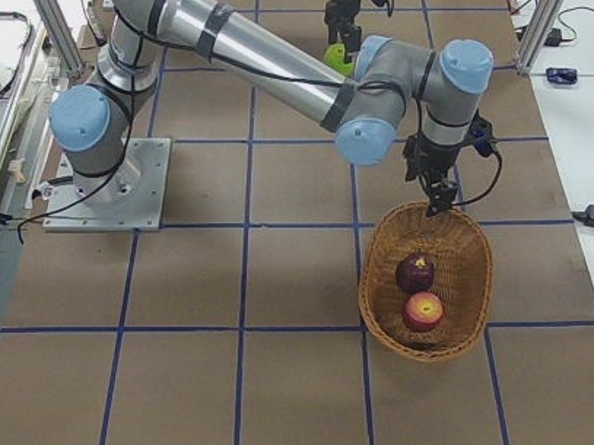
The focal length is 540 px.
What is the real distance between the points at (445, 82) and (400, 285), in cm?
40.7
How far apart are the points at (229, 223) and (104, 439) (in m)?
0.496
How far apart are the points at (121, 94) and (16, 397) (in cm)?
61.5
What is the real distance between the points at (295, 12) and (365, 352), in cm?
102.7
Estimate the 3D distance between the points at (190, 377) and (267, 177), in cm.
49.0
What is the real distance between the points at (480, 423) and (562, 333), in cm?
25.4
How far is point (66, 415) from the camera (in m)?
0.983
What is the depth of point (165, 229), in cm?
118.3
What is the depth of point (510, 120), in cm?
133.5
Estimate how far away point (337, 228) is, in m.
1.181
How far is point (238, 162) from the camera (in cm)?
126.6
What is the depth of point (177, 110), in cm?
135.1
